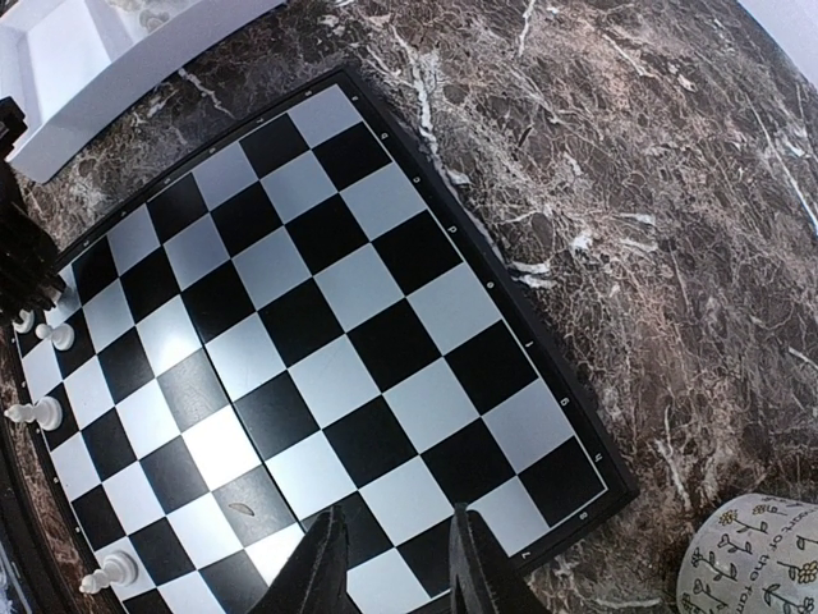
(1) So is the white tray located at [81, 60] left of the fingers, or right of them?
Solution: Left!
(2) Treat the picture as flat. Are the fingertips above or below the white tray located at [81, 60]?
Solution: In the picture, the fingertips are below the white tray located at [81, 60].
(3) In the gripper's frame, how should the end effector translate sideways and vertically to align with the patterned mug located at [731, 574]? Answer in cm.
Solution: Aligning the claw with the patterned mug located at [731, 574] in the end effector's frame takes 15.1 cm to the right and 7.8 cm down.
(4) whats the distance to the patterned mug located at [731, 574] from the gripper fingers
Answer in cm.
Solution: 17.0 cm.
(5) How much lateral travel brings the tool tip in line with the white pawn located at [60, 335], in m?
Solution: For the white pawn located at [60, 335]: 0.190 m to the left.
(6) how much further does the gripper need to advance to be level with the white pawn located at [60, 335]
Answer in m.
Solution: The white pawn located at [60, 335]: 0.108 m.
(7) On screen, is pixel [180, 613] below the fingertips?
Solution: Yes.
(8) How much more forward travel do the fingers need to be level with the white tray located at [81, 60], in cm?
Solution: Around 27.2 cm to go.
